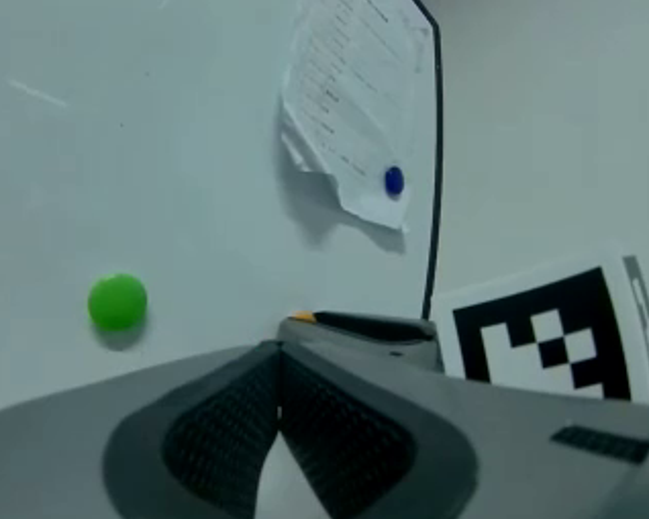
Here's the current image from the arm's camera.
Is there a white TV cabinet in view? No
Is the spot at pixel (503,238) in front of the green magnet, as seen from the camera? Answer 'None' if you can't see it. No
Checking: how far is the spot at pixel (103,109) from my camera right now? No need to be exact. 116 mm
